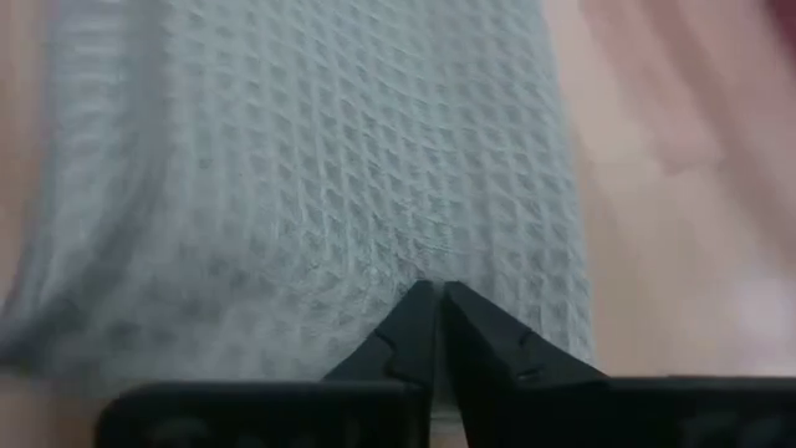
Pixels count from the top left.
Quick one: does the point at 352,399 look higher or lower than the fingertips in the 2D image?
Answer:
In the 2D image, the point at 352,399 appears lower than the fingertips.
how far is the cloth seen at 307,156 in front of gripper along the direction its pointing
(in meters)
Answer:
The cloth seen at 307,156 lies ahead of the gripper tips, along the gripper axis, by 0.011m.
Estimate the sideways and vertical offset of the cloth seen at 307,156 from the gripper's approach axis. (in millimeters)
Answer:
The alignment correction needed for the cloth seen at 307,156 in the gripper frame is 34mm to the left and 35mm up.
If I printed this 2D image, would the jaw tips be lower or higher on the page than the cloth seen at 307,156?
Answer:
The jaw tips are lower in the 2D image.
